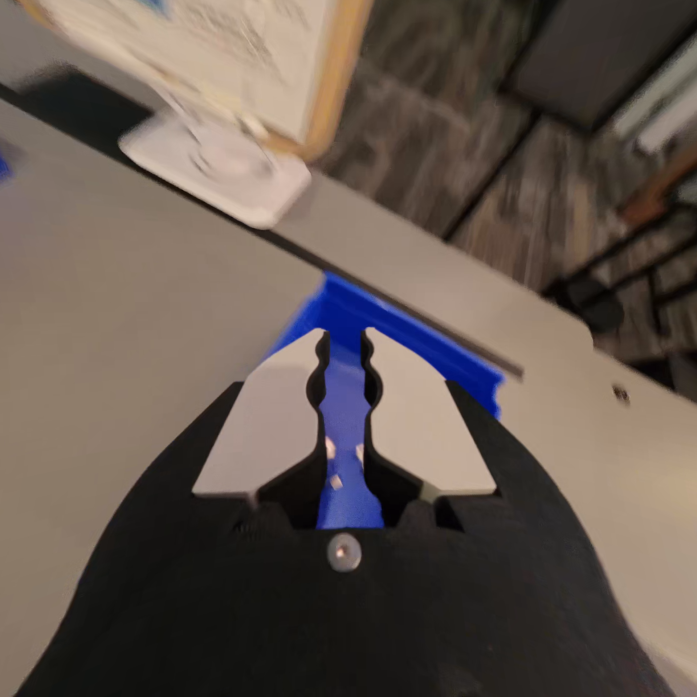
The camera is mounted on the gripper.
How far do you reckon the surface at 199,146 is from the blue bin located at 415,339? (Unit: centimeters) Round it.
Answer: About 44 centimeters.
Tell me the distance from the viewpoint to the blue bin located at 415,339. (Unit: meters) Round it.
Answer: Close to 0.31 meters.
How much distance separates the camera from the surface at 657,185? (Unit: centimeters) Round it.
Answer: Depth: 197 centimeters.
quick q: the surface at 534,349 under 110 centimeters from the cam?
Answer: Yes.
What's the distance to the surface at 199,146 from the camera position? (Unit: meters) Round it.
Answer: It's about 0.44 meters away.
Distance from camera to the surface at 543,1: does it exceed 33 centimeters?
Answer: Yes.
